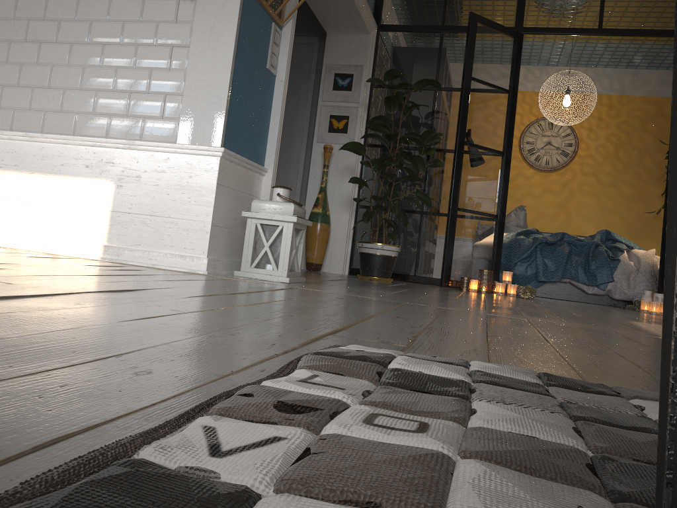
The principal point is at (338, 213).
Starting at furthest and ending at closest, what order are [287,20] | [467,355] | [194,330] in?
[287,20], [467,355], [194,330]

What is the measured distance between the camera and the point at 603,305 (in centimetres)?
519

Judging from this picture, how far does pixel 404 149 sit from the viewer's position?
212 inches

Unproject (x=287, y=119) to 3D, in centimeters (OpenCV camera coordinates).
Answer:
(-52, -96, 593)

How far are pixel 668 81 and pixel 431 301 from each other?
628cm

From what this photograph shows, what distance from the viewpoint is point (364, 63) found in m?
5.40

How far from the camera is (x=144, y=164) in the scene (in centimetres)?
285

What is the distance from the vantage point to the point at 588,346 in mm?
1539

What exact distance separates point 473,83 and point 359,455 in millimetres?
4829

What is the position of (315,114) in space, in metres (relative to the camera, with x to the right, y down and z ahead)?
(-0.23, -0.97, 5.73)

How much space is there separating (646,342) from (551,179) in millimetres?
6016

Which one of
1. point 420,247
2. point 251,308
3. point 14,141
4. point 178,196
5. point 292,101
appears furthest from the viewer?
point 292,101

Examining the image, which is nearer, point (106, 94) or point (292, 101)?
point (106, 94)

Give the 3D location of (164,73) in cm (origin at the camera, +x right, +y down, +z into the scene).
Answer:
(-84, -68, 284)

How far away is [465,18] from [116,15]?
343 centimetres

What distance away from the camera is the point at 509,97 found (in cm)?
514

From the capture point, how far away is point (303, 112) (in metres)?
5.88

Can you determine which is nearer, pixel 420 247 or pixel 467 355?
pixel 467 355

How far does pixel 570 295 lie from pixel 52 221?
4388mm

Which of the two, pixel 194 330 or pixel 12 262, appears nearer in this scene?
pixel 194 330

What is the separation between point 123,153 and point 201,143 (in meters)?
0.43

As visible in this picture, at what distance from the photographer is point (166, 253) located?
2759 millimetres

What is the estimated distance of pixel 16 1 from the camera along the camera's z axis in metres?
3.10
